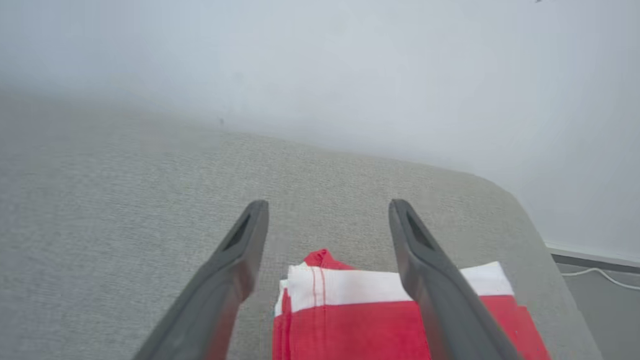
**Question:** Less than 0.08 m from the camera: is that where the red garment at (351, 338) is?
**Answer:** no

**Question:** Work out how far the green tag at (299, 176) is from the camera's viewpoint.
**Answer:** not found

